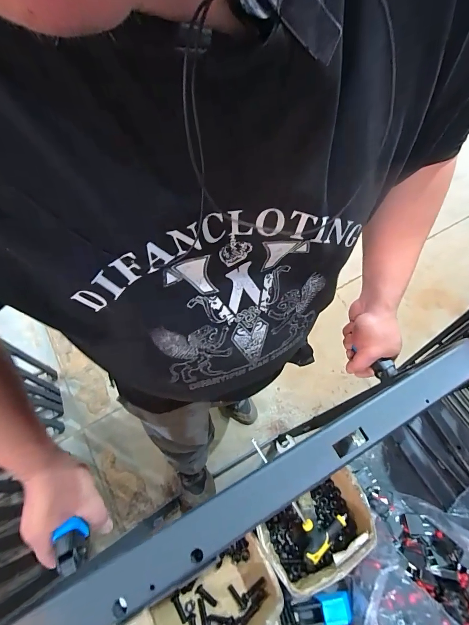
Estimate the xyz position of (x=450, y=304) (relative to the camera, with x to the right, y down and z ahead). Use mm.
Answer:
(1320, -47, 1816)

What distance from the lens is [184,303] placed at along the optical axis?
0.254 m

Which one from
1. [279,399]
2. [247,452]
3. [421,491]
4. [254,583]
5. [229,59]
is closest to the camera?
[229,59]

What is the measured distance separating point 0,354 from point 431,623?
62.9 cm

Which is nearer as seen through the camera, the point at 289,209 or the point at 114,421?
the point at 289,209

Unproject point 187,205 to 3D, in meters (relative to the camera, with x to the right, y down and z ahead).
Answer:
(-0.030, -0.069, 0.200)

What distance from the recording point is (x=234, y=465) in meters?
1.186

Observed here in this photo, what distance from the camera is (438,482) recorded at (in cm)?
48.8

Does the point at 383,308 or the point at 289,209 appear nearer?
the point at 289,209

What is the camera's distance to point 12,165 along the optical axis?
0.157m

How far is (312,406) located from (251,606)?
98.1cm

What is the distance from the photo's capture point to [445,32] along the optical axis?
187 mm

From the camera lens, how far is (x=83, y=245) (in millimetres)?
196

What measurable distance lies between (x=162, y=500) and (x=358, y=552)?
97.8 cm

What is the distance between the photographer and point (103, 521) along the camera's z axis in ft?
1.252

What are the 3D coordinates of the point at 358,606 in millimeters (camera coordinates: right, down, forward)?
(170, 405, 394)

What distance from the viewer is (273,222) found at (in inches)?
9.08

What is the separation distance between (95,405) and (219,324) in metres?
1.280

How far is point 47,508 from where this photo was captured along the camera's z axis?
1.169 ft

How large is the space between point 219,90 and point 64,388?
1519mm

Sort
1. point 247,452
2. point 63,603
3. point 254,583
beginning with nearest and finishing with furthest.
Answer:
point 63,603 → point 254,583 → point 247,452

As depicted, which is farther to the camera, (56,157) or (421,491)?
(421,491)

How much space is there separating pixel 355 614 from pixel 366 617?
36mm
